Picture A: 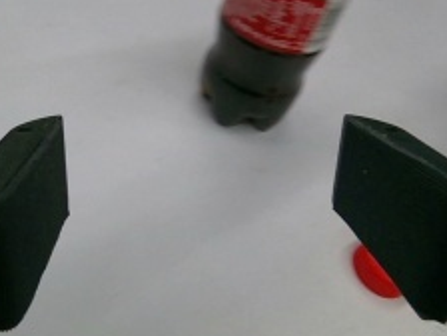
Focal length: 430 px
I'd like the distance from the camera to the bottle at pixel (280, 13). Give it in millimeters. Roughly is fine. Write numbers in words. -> Two hundred eighteen millimetres.
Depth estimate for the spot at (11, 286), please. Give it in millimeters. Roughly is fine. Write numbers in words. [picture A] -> Seventy-two millimetres.
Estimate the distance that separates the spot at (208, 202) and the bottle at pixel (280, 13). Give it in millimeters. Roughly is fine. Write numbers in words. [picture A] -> One hundred five millimetres.
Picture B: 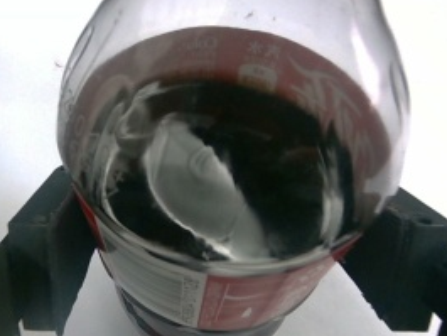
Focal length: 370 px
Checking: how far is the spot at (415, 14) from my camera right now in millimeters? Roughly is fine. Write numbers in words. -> Three hundred fifty-five millimetres.
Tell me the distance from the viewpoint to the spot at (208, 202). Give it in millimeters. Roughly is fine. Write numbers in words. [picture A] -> Two hundred thirty-six millimetres.
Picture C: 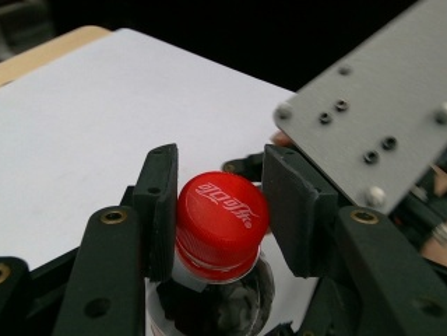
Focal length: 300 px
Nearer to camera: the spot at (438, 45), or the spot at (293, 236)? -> The spot at (293, 236).
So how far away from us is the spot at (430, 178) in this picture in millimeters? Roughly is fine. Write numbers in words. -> One hundred forty millimetres.
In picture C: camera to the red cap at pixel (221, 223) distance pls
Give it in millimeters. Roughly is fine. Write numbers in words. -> Eighty-six millimetres.
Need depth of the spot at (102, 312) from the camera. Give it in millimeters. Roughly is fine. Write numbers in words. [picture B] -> One hundred seventy-three millimetres.
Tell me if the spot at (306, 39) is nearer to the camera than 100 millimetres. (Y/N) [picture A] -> N.
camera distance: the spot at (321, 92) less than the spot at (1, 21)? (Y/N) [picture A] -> N.
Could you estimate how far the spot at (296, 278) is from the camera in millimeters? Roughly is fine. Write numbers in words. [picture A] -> Two hundred twenty-five millimetres.
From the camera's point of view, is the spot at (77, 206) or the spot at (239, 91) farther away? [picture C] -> The spot at (239, 91).
